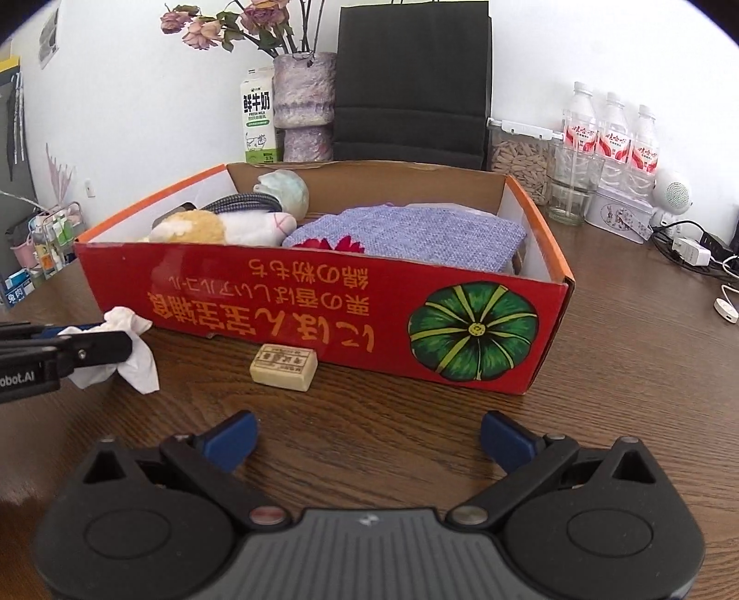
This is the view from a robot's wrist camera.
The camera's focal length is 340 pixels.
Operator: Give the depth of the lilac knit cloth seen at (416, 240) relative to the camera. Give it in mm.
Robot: Estimated at 219 millimetres.
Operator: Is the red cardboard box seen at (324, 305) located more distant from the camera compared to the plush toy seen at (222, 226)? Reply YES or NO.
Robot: NO
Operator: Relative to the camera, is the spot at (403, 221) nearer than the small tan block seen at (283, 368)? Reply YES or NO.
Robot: NO
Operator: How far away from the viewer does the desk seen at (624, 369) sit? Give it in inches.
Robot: It's 7.3 inches away.
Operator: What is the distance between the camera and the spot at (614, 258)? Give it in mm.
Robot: Looks like 333 millimetres.
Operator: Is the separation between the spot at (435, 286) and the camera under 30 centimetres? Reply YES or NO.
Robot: YES
